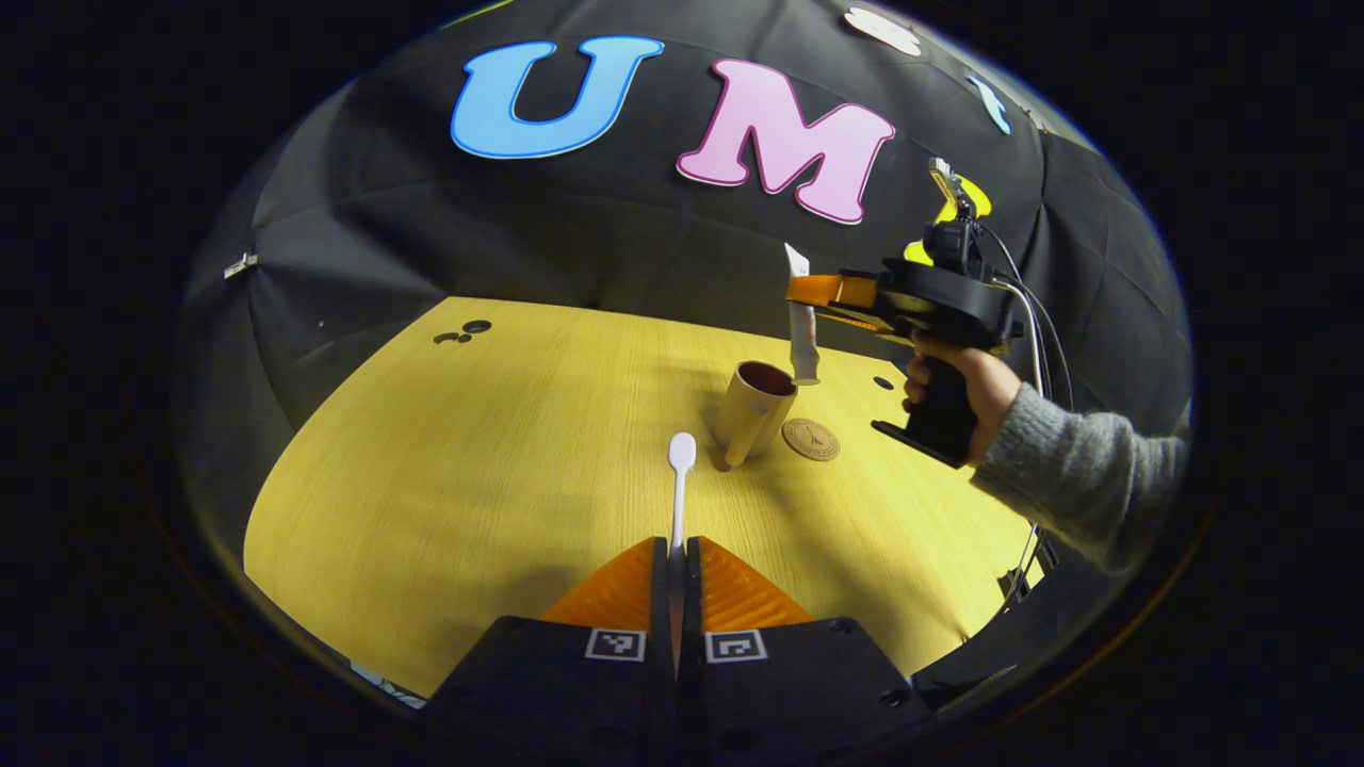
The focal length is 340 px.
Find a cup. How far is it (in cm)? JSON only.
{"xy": [754, 406], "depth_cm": 32.4}
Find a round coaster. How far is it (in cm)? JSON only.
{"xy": [812, 440], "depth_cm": 45.0}
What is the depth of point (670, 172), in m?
0.435
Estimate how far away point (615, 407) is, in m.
0.429
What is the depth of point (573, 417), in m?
0.396
